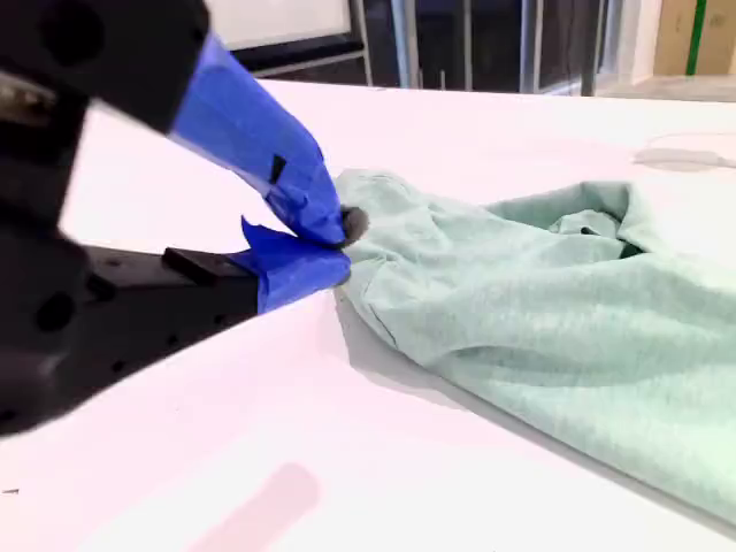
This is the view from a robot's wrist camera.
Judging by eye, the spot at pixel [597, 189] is 32 cm from the camera.
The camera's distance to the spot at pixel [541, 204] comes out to 36 cm.
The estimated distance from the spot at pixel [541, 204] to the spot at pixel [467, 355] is 18 cm.
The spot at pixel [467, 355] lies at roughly 22 cm from the camera.
